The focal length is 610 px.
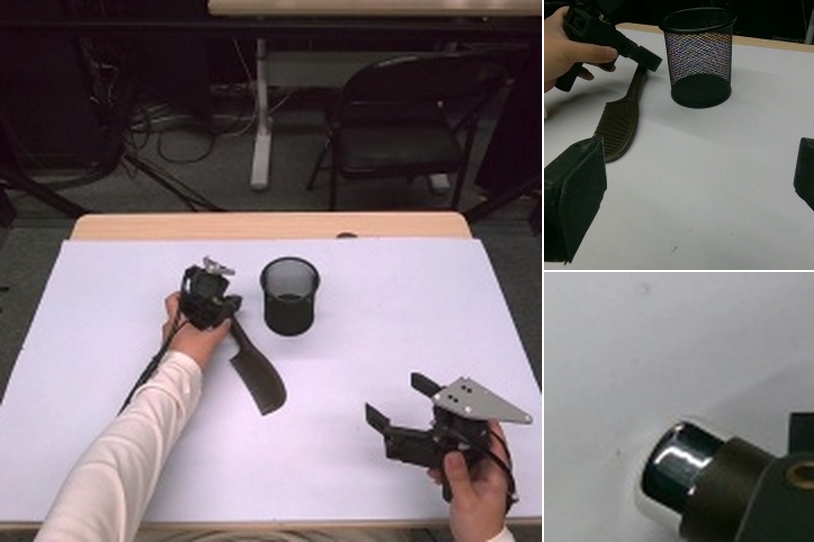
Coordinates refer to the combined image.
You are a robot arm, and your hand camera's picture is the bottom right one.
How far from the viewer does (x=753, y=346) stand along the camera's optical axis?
0.130 metres

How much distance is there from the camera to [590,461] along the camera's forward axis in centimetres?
12.6

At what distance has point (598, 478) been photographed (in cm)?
12.4

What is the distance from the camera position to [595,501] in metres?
0.123

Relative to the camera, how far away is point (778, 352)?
0.421 feet

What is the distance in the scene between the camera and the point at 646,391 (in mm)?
130

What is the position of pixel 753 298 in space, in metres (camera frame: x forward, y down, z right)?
(0.135, -0.024, 0.017)

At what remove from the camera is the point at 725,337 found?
0.132 m

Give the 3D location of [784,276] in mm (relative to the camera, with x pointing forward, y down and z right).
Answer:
(136, -30, 24)

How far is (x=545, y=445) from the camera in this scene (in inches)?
5.10

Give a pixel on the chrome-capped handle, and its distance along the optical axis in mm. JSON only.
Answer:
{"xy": [708, 478], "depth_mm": 98}
